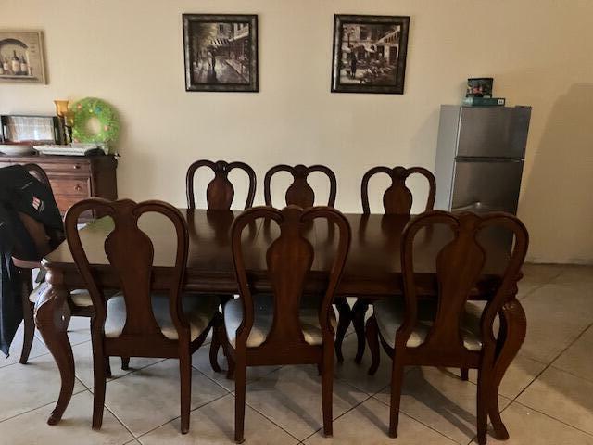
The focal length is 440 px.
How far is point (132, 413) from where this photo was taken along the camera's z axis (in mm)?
1945

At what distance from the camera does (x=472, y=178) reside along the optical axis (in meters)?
3.43

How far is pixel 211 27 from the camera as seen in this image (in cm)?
368

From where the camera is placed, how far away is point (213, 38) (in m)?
3.70

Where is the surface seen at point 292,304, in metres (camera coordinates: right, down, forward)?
(-0.02, 0.31, 1.68)

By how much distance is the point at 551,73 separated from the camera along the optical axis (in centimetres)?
368

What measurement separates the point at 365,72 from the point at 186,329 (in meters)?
2.78

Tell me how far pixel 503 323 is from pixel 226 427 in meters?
1.22

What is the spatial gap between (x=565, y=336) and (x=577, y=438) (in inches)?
39.9

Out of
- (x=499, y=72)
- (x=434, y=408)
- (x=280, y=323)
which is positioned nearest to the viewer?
(x=280, y=323)

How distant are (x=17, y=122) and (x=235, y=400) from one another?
344 cm

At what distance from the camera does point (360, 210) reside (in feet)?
13.5

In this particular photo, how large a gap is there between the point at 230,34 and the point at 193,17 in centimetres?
33

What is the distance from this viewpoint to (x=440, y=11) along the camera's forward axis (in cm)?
360

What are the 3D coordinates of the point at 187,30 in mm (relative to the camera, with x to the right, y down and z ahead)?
(-910, -1608, 3695)

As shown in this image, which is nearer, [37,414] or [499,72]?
[37,414]

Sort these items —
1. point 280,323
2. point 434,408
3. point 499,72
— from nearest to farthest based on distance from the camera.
point 280,323
point 434,408
point 499,72

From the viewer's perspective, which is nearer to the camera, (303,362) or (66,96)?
(303,362)

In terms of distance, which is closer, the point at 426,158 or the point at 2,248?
the point at 2,248

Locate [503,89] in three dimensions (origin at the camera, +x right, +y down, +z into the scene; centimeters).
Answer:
(174, -112, 371)

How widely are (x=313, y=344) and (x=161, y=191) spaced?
2.75 metres

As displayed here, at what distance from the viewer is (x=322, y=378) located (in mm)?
1812

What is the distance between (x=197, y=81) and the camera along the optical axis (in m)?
3.79
